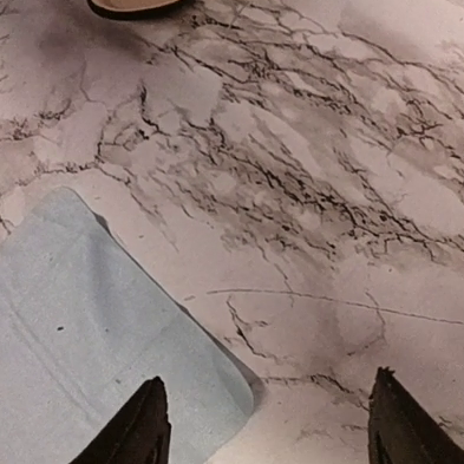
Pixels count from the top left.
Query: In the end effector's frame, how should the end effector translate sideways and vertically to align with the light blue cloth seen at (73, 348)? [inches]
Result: Left: 3.4 in, then down: 1.8 in
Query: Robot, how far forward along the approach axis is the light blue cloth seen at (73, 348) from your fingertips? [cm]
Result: 5.3 cm
